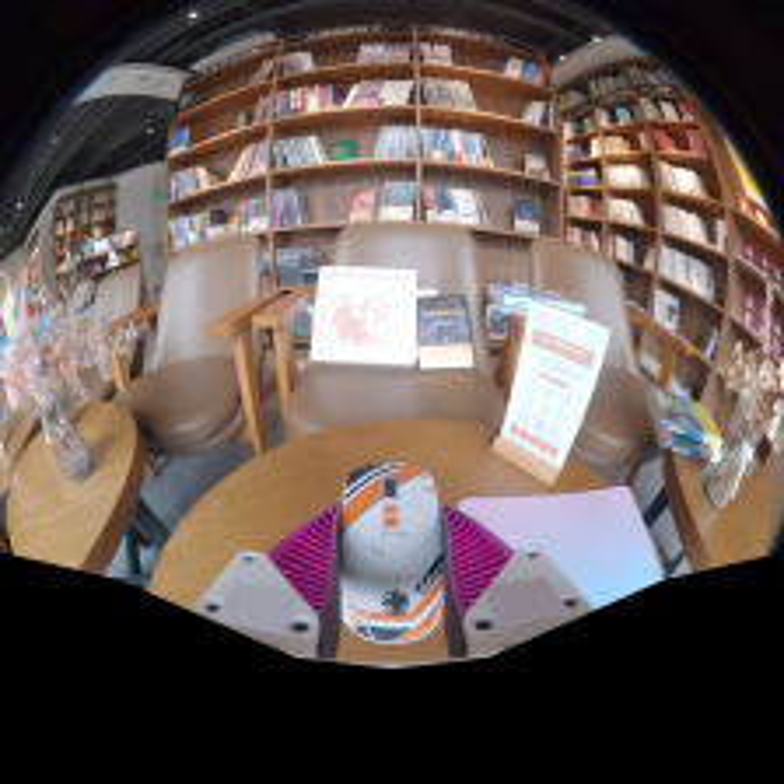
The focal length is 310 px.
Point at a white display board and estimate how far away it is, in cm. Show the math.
Pixel: (365, 316)
Edge pixels: (313, 316), (414, 316)
Span in the image = 414 - 313 = 101 px
Physical span ≈ 28.5 cm
Distance = focal length · physical span / span in the image = 310 · 28.5 / 101 = 87.5 cm
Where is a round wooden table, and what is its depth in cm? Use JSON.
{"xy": [246, 509], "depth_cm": 31.3}
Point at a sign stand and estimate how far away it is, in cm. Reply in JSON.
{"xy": [551, 386], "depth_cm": 32.8}
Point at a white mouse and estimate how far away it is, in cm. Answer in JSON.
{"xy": [393, 540], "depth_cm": 12.1}
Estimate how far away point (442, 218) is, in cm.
148.0
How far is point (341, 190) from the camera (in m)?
1.608
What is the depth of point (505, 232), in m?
1.533
